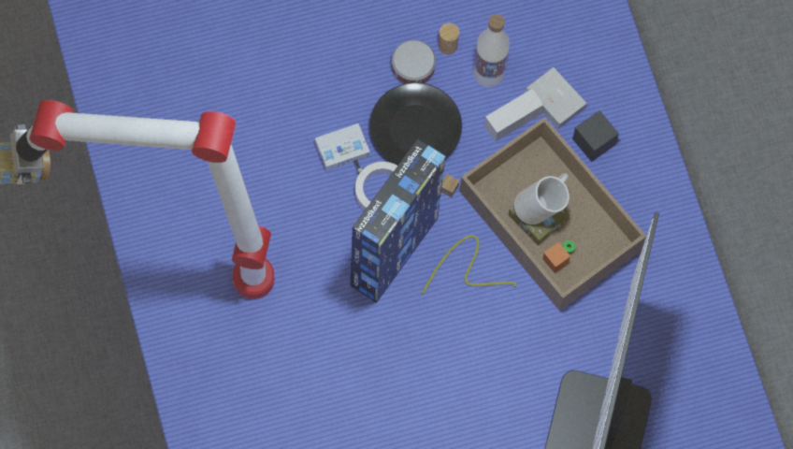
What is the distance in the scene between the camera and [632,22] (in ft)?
16.51

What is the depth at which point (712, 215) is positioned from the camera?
5.68 metres

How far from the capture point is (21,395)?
18.018ft

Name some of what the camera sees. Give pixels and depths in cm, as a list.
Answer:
- mug (542,199): 485.0 cm
- cube (449,185): 487.0 cm

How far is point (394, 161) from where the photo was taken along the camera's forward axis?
488.9 cm

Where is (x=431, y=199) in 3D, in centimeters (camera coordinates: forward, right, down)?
(470.4, 6.4, -4.5)

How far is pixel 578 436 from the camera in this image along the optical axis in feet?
15.49

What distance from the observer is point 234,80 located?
4.96 meters

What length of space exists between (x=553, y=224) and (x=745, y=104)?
108.7 cm

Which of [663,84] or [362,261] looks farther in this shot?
[663,84]

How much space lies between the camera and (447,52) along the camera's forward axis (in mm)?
4987

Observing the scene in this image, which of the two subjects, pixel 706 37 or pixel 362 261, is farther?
pixel 706 37

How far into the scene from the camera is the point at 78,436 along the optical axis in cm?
546.3

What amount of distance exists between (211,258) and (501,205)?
554 mm

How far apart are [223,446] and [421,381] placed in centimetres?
38.2

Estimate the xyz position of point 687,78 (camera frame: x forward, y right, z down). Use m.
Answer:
(5.797, 0.651, -0.327)

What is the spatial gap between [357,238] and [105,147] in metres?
0.62

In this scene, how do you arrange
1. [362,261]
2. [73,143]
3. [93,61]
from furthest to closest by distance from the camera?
[73,143] > [93,61] > [362,261]
